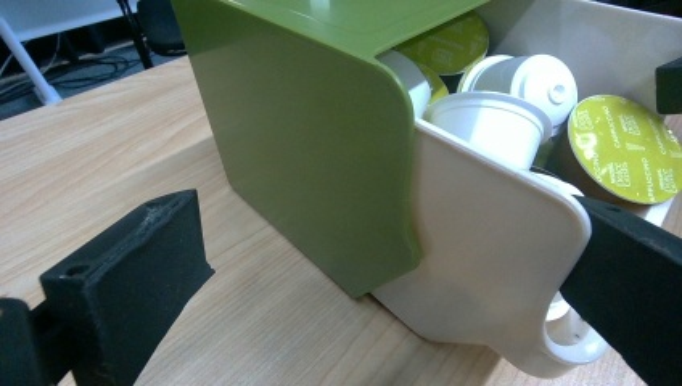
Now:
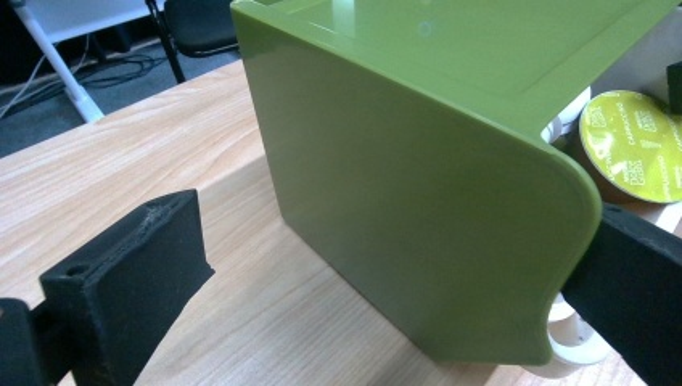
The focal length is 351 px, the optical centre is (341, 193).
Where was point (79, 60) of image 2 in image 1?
[50, 60]
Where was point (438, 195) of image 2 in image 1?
[323, 124]
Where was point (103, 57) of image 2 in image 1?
[76, 57]
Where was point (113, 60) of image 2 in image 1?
[86, 61]
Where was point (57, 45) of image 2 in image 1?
[26, 44]
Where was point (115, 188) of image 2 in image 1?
[72, 162]
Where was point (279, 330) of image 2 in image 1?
[218, 278]
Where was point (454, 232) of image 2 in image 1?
[338, 156]
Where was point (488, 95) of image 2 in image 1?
[348, 34]
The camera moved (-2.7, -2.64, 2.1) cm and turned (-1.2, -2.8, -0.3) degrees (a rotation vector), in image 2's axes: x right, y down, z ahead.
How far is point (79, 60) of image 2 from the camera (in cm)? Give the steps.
Match in image 1: (50, 60)
Lens distortion: small
Without the rotation = (50, 60) rotated by (1.2, 2.8, 0.3) degrees = (76, 55)
Disparity in y = 55 − 60 = -5 px, too small to triangulate
Estimated depth ≈ 156.1 cm
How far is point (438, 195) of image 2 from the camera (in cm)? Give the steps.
Match in image 1: (323, 124)
Lens distortion: small
Without the rotation = (323, 124) rotated by (1.2, 2.8, 0.3) degrees = (341, 116)
Disparity in x = 341 − 438 = -97 px
Pixels from centre = 341 − 341 = 0 px
Depth = (focal length × move right − pixels from centre × move ahead) ÷ disparity = (351 × (-2.7) − 0 × 2.1) ÷ (-97) = (-947.7 − 0) ÷ (-97) = -947.7 ÷ (-97) = 9.8 cm
